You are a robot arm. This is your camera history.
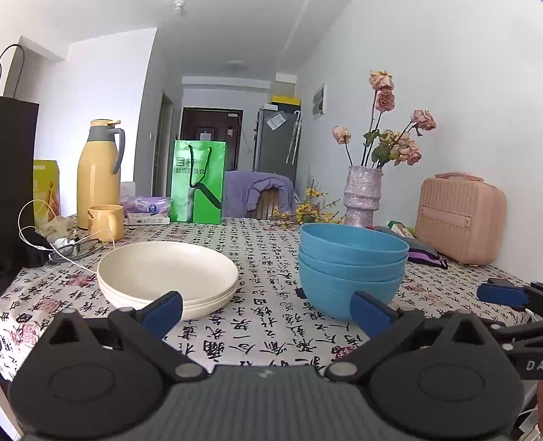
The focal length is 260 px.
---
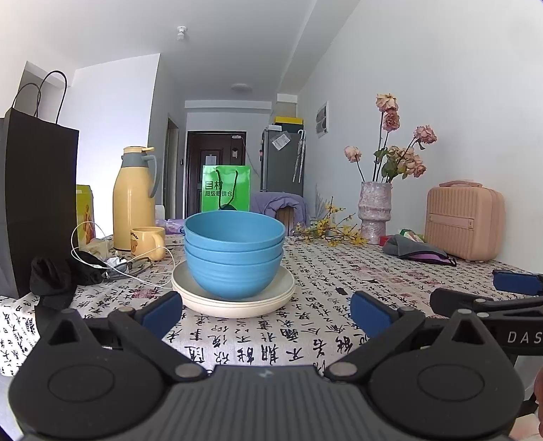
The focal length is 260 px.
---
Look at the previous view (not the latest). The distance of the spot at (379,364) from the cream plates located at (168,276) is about 377 mm.
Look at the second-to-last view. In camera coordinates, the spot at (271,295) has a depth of 376 mm.
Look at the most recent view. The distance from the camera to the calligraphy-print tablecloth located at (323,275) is 553 mm.
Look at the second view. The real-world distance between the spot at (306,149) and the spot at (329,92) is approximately 998 mm.
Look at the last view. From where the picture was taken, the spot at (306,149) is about 3353 mm away.
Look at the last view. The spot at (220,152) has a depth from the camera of 5048 mm.
